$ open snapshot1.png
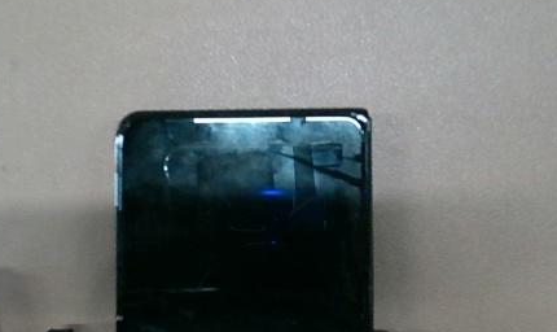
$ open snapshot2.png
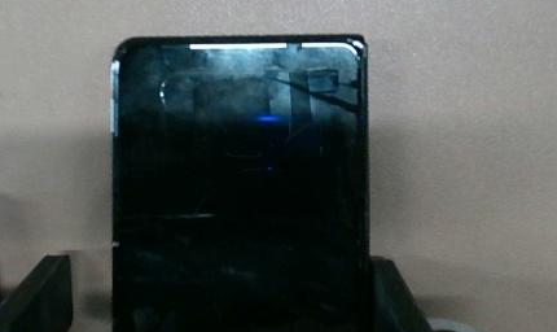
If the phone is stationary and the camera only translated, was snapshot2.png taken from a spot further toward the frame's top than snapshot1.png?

No

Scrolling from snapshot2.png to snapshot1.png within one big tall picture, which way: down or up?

Up

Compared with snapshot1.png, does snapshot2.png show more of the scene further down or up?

Down

